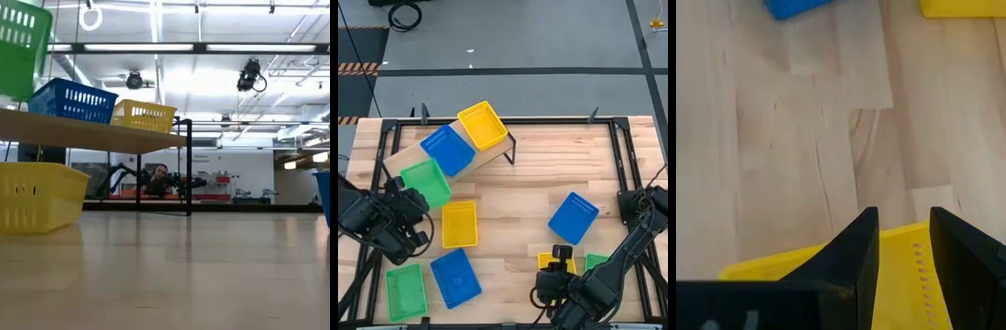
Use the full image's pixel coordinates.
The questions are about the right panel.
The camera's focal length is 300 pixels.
- TCP centering move for the yellow basket at (909, 270) (centimetres): 1.4 right / 11.5 down
- approach-axis distance from the jaw tips to the yellow basket at (909, 270) (centimetres): 11.1
